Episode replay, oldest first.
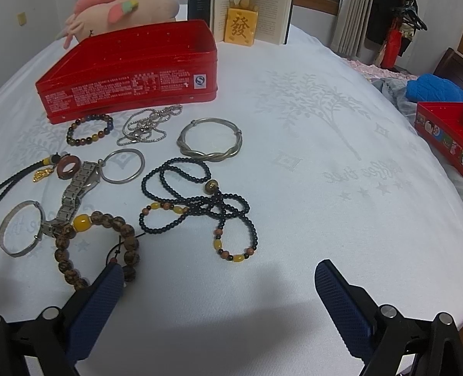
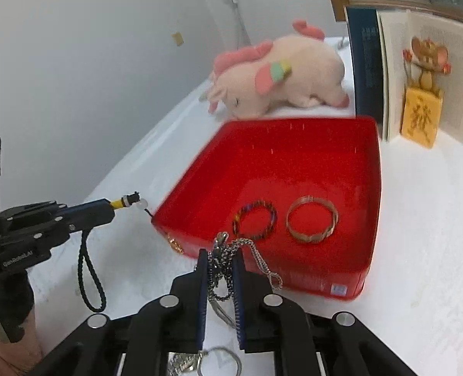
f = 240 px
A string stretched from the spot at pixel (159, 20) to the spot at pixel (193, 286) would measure 1648 mm.
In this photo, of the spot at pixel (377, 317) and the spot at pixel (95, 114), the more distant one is the spot at pixel (95, 114).
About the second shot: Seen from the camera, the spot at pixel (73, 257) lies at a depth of 393 mm.
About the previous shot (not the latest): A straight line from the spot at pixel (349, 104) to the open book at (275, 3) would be 316 mm long.
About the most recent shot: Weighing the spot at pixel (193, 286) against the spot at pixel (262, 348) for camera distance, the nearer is the spot at pixel (262, 348).
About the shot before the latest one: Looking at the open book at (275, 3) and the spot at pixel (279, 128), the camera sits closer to the spot at pixel (279, 128).
